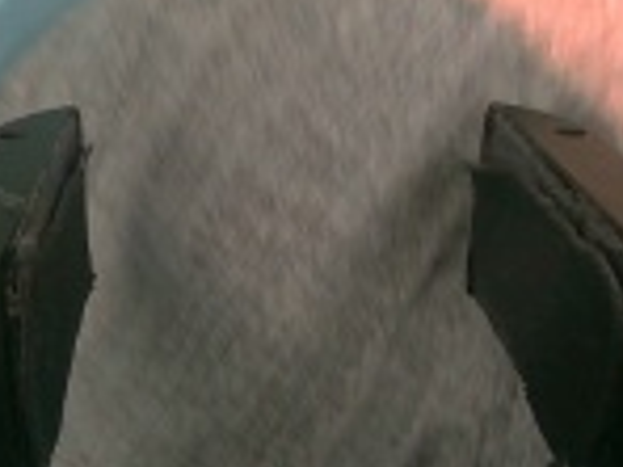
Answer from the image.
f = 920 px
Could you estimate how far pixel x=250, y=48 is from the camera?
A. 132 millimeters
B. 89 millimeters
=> A
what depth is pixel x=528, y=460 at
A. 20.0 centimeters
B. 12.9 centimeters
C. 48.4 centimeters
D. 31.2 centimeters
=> B
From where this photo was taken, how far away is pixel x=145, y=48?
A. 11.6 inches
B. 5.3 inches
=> B
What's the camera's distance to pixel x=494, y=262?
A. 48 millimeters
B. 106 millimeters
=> B
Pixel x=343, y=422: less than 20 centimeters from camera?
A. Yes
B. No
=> A
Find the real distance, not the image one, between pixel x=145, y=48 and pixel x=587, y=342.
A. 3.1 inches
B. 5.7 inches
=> A
